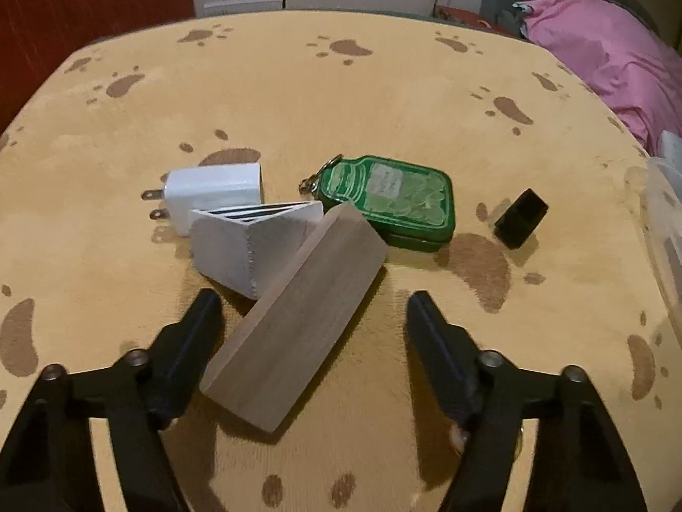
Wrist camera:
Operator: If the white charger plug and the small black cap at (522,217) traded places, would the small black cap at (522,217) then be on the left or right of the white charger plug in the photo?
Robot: left
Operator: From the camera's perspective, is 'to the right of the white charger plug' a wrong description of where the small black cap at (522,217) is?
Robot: no
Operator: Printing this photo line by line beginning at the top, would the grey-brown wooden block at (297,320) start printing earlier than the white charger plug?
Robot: no
